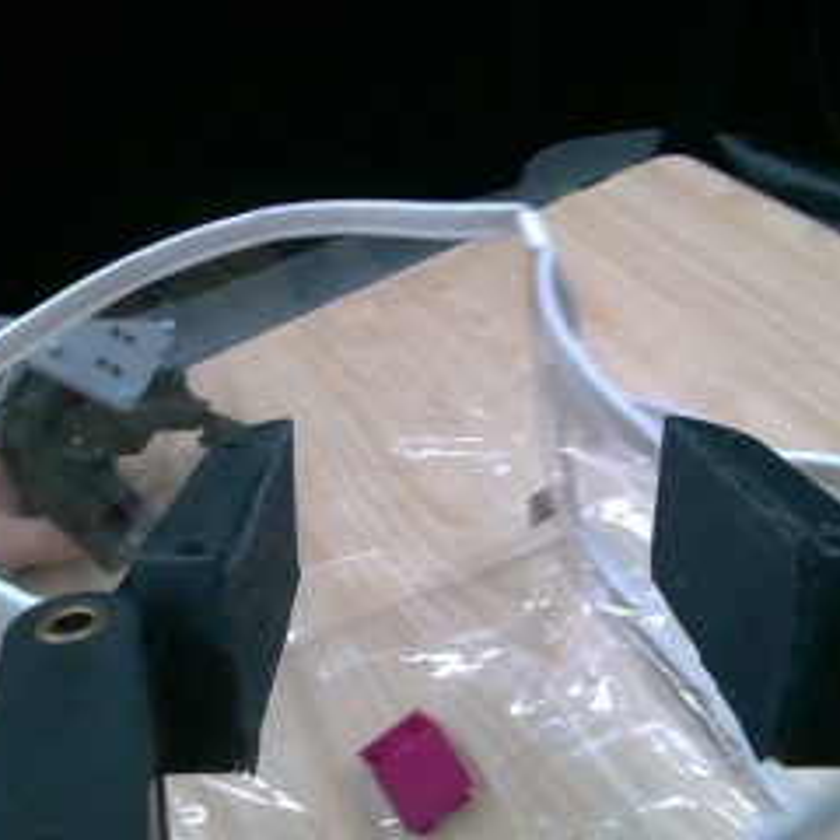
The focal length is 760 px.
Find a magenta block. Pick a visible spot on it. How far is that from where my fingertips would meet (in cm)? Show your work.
Where the fingertips would meet: pixel (472, 465), depth: about 11.2 cm
Magenta block: pixel (411, 757), depth: about 29.9 cm
Ahead = object depth - fingertip depth = 29.9 - 11.2 = 18.7 cm
Right of the fingertips: about -0.9 cm
Down from the fingertips: about 12.6 cm
Straight-line distance = sqrt(ahead^2 + right^2 + down^2) = sqrt(18.7^2 + (-0.9)^2 + 12.6^2) = 22.6 cm
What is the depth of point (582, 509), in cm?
39.4
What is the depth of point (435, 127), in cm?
140.5
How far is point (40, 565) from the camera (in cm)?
37.9
